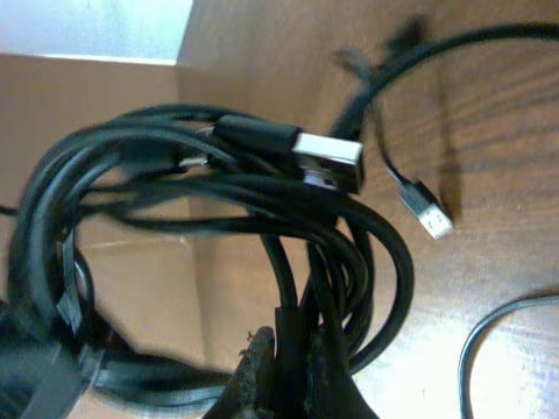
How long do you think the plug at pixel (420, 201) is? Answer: Around 3.5 centimetres
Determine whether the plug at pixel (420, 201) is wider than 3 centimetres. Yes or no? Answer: No
